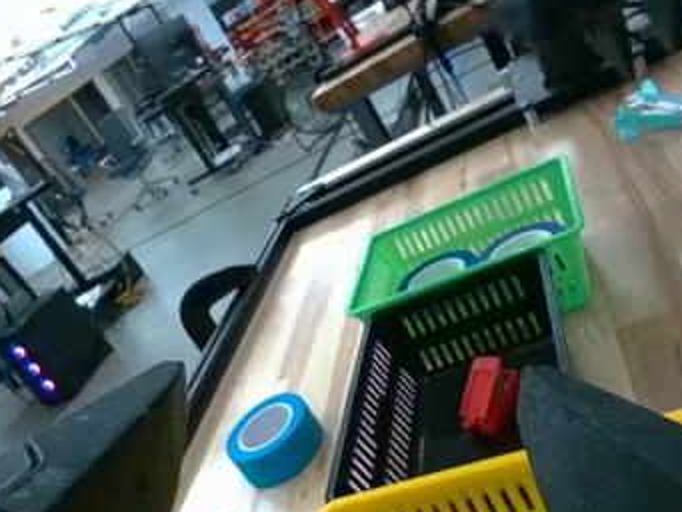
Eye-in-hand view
The spot at pixel <179, 393> sits 4 inches from the camera.
Comparing how far the spot at pixel <561, 303> and the spot at pixel <15, 211> are from the camera, the farther is the spot at pixel <15, 211>.
The segment joining the spot at pixel <449, 493> and the spot at pixel <15, 211> has a length of 148 inches.
